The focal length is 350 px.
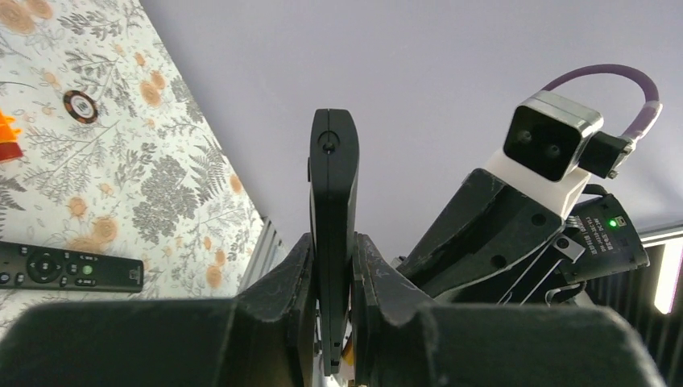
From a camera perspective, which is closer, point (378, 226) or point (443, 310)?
point (443, 310)

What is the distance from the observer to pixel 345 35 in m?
0.603

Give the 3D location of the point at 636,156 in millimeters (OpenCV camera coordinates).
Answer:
(591, -81, 689)

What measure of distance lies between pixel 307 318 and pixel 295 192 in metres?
0.712

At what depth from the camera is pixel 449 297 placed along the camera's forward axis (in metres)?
0.186

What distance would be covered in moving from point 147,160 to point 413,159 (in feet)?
1.594

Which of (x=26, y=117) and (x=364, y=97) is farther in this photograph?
(x=364, y=97)

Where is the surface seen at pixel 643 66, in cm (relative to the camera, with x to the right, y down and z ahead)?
(52.4, -22.8, 59.8)

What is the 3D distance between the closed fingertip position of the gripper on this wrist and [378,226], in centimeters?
68.1

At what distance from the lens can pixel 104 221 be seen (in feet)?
1.312

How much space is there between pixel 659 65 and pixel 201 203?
825 mm

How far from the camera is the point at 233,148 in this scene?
28.68 inches

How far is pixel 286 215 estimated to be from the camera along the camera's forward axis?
32.26 inches

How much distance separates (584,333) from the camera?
32 mm

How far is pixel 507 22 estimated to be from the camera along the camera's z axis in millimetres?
575

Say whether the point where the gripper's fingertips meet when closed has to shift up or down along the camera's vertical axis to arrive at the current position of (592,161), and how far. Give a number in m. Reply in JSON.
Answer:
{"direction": "up", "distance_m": 0.039}

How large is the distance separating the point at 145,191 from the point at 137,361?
20.14 inches

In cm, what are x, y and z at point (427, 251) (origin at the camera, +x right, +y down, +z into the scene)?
(4.7, 3.0, 19.2)

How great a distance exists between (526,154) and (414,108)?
47.1 centimetres

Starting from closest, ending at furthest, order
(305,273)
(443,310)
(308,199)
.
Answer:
(443,310)
(305,273)
(308,199)

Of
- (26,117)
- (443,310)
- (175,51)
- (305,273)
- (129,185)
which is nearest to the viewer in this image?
(443,310)

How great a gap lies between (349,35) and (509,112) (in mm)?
333

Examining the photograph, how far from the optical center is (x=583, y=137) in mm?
186

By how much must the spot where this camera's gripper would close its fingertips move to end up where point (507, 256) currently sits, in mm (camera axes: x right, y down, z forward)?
(90, 13, 35)

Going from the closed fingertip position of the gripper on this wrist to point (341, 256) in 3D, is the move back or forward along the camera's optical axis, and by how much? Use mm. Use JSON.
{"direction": "back", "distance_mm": 48}

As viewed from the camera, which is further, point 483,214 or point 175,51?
point 175,51

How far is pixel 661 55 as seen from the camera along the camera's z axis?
1.926 feet
